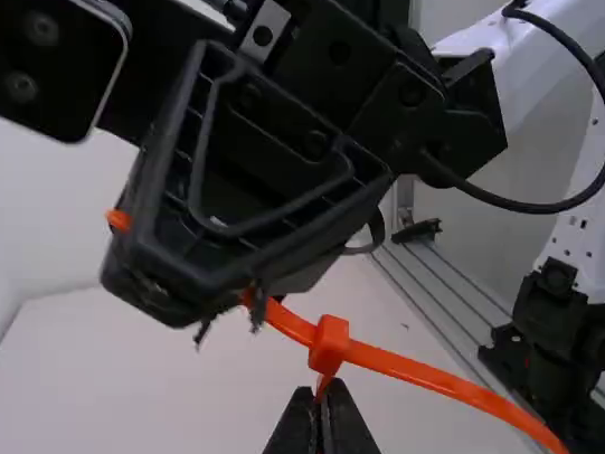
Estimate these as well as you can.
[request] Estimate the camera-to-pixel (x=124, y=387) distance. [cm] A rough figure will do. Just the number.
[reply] 60
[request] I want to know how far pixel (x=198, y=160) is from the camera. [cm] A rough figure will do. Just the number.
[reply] 9
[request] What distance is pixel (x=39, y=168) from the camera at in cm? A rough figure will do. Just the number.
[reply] 78
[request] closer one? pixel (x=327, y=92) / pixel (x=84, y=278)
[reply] pixel (x=327, y=92)
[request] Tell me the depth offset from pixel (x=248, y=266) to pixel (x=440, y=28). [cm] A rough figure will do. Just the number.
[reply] 75
